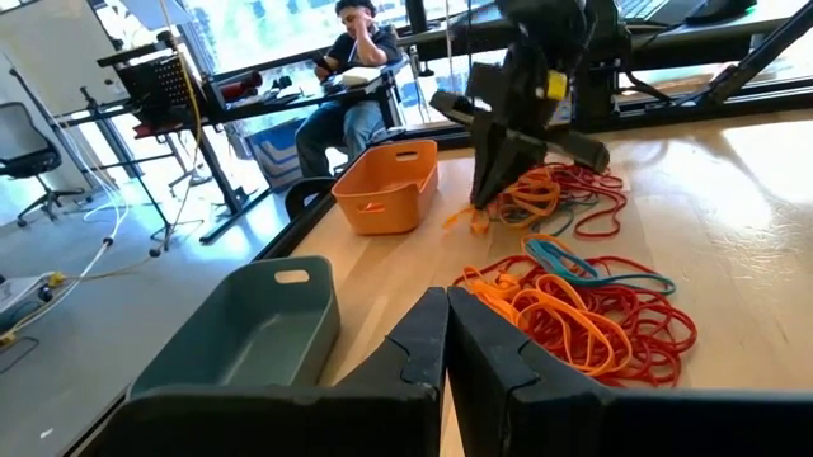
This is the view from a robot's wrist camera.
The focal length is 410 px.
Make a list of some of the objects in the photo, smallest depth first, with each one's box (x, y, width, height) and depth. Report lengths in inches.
1. teal rope: [526, 240, 150, 55], 13.7 in
2. green plastic bin: [128, 256, 211, 143], 14.9 in
3. orange plastic bin: [332, 140, 106, 95], 23.0 in
4. black desk: [64, 60, 344, 184], 76.3 in
5. whiteboard: [0, 0, 128, 116], 121.8 in
6. gray office chair: [0, 102, 84, 125], 139.0 in

